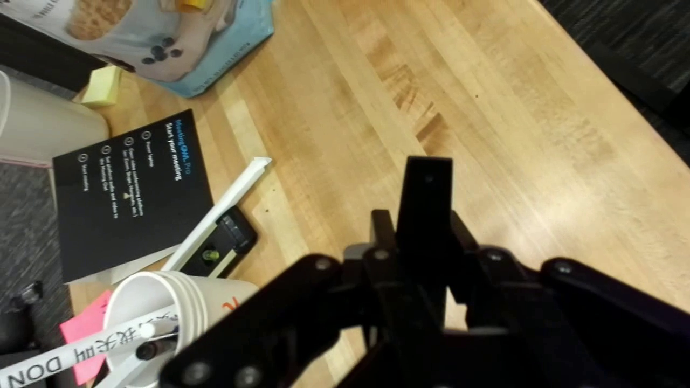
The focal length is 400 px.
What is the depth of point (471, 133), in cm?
31.1
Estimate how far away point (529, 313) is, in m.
0.09
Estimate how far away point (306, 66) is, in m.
0.40
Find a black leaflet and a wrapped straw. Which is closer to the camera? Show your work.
Black leaflet: at (135, 199), depth ≈ 43.3 cm
Wrapped straw: at (221, 207), depth ≈ 39.1 cm
Depths: 39.1 < 43.3
Closer: wrapped straw
